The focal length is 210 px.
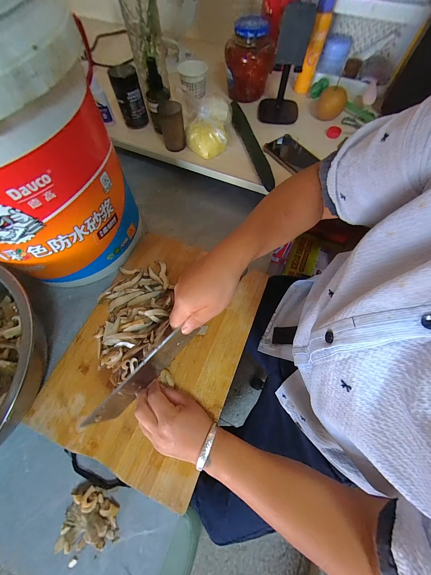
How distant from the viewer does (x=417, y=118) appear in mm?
180

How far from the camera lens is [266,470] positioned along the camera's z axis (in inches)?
10.12

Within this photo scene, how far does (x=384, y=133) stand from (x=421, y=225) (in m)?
0.115

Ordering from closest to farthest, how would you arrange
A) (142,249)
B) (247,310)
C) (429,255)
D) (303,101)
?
(429,255) → (247,310) → (142,249) → (303,101)

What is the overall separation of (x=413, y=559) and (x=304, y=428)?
18.1 centimetres

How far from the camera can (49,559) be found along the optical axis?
281mm

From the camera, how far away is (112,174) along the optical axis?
346mm

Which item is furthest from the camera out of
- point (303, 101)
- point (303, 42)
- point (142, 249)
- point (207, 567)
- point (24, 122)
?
point (207, 567)

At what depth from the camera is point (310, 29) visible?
49.9cm

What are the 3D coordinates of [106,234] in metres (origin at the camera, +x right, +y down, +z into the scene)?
(-0.195, -0.095, 0.375)

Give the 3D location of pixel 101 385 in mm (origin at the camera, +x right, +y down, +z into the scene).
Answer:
(-194, 166, 356)

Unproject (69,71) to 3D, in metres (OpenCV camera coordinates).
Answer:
(-0.157, -0.232, 0.225)

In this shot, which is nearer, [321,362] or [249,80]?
[321,362]

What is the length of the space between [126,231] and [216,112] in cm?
34.5

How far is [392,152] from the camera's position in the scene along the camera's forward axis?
0.644ft

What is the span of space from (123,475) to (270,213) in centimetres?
42.4

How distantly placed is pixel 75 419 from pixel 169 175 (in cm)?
57.8

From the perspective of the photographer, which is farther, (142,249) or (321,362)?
(142,249)

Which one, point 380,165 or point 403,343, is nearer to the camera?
point 403,343

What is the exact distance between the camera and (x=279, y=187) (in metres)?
0.299

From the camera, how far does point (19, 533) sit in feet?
0.955

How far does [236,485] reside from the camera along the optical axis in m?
0.258

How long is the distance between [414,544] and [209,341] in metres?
0.289
